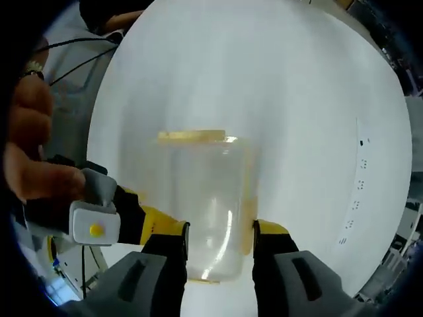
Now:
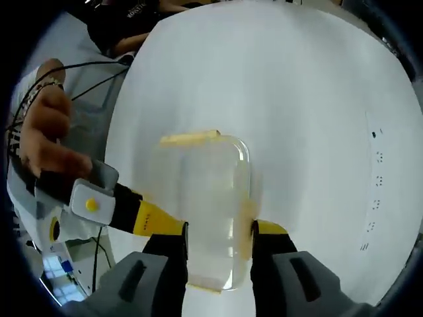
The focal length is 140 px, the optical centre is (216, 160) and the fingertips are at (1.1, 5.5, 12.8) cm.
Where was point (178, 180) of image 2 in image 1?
[174, 178]
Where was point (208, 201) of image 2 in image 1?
[207, 199]
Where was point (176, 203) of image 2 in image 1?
[171, 200]
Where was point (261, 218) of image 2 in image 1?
[261, 218]
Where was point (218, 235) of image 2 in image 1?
[217, 231]
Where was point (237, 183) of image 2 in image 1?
[239, 185]
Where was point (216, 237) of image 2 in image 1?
[214, 233]
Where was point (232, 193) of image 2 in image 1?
[234, 194]
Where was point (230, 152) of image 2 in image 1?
[234, 152]
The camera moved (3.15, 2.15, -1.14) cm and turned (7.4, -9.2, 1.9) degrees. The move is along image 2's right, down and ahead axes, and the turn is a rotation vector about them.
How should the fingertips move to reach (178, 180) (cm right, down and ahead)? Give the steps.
Same point in image 1: (174, 178)
Lens distortion: small
Corrected for the turn = (174, 178) rotated by (-7.4, 9.2, -1.9) degrees = (198, 197)
Disparity in x = 198 - 178 = 20 px
Pixels from centre = 198 - 216 = -18 px
Depth = (focal length · move right - pixels from centre · move ahead) / disparity = (140 · 3.15 - (-18) · (-1.14)) / 20 = (441 - 20.52) / 20 = 420.48 / 20 = 21.0 cm
Right of the camera ≈ -5.9 cm
Down from the camera ≈ 3.1 cm
From the fingertips = (right, down, depth) - fingertips = (-5.9, 3.1, 21.0) - (1.1, 5.5, 12.8) = (-7.0, -2.4, 8.2) cm
Would the fingertips close on that exact spot? no
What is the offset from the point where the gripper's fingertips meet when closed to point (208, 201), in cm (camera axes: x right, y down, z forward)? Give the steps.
Same point in image 1: (207, 199)
Lens distortion: small
Corrected for the turn = (207, 199) rotated by (-7.4, 9.2, -1.9) degrees = (231, 219)
Disparity in x = 231 - 208 = 23 px
Pixels from centre = 231 - 216 = 15 px
Depth = (focal length · move right - pixels from centre · move ahead) / disparity = (140 · 3.15 - 15 · (-1.14)) / 23 = (441 - (-17.1)) / 23 = 458.1 / 23 = 19.9 cm
Right of the camera ≈ -1.2 cm
Down from the camera ≈ 6.0 cm
From the fingertips = (right, down, depth) - fingertips = (-1.2, 6.0, 19.9) - (1.1, 5.5, 12.8) = (-2.3, 0.5, 7.1) cm
Would the fingertips close on that exact spot? no
